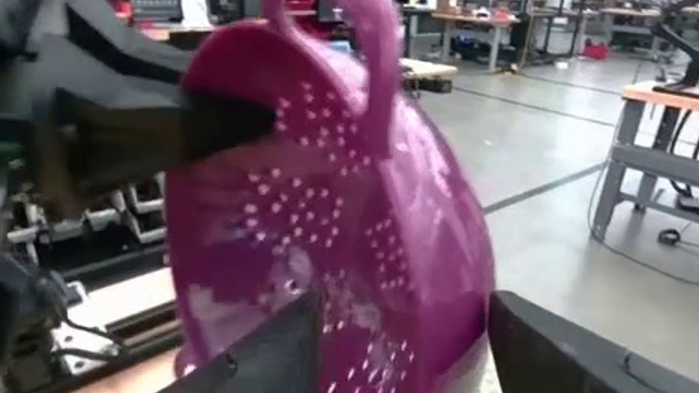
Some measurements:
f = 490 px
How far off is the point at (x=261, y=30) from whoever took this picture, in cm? 14.1
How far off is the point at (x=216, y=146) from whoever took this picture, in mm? 179
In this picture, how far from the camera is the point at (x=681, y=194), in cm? 268.3
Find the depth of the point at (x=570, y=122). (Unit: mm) 4822
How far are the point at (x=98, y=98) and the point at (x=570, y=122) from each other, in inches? 206.3
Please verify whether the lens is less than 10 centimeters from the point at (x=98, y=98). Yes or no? no
